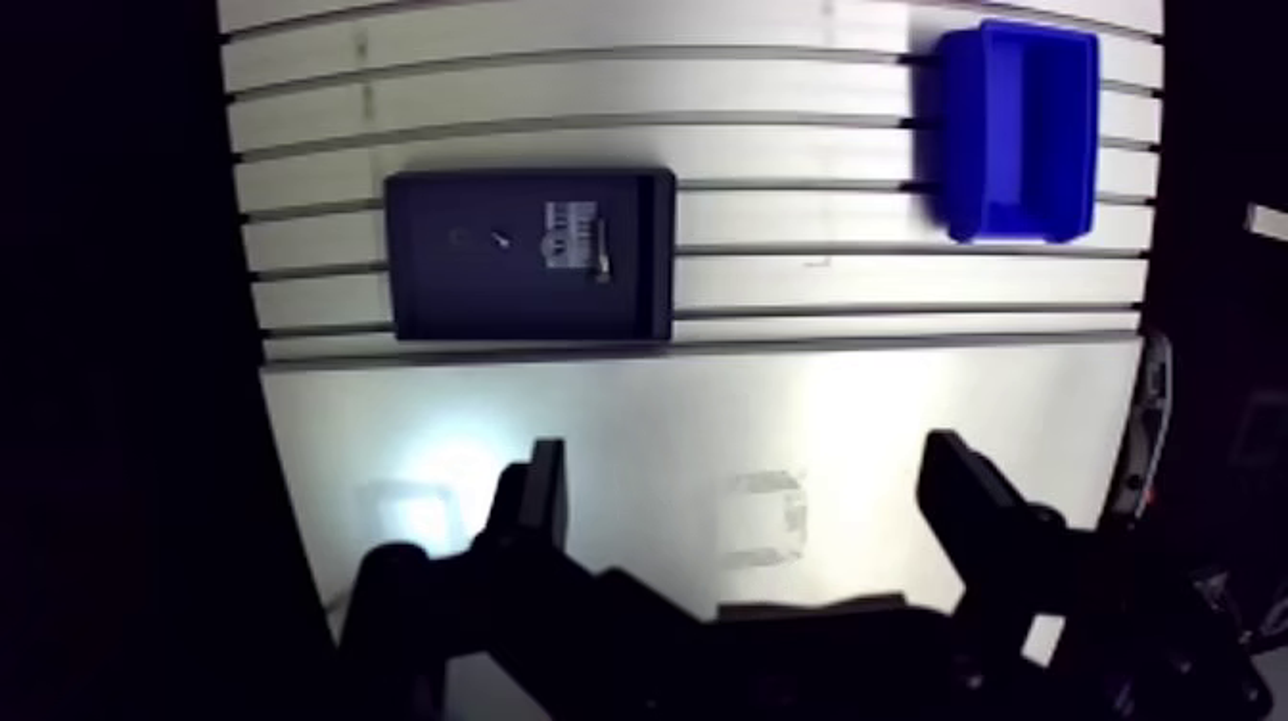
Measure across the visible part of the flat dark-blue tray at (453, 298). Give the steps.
Real size ≈ 21.0 cm
Opposite edges: (388, 255), (673, 255)
Size in the image = 673 - 388 = 285 px
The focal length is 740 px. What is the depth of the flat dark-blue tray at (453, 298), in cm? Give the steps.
Depth = focal length · real size / size in the image = 740 · 21.0 / 285 = 54.5 cm
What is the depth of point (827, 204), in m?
0.54
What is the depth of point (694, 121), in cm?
51.9
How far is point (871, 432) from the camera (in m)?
0.59
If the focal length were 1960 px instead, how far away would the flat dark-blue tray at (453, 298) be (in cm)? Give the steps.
Depth = focal length · real size / size in the image = 1960 · 21.0 / 285 = 144.4 cm
